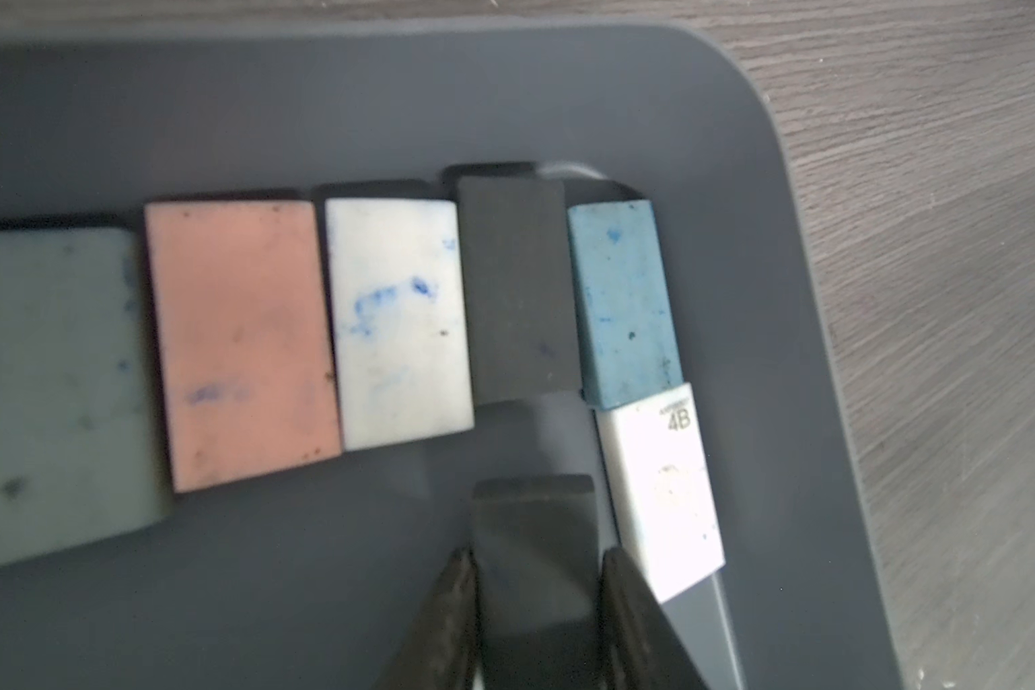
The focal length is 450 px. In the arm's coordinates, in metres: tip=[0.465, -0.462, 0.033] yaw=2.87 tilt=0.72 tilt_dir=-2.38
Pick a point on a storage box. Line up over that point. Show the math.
Storage box: pixel (223, 108)
Spot straight below the gripper: (531, 576)
Gap right in the image ≈ -0.058 m
Gap up in the image ≈ 0.078 m
Image right, in the arm's axes = (cos(yaw), sin(yaw)) = (cos(2.87), sin(2.87)) = (-0.963, 0.268)
Image up, in the arm's axes = (-sin(yaw), cos(yaw)) = (-0.268, -0.963)
Move = gap right × image right + gap up × image up = -0.058 × (-0.963, 0.268) + 0.078 × (-0.268, -0.963) = (0.035, -0.091) m
Goal = tip + move = (0.465, -0.462) + (0.035, -0.091) = (0.500, -0.553) m
Length of the move = √(0.035² + (-0.091)²) = 0.097 m
Already lined up (within 0.02 m)? 0.097 ≥ 0.02, so no
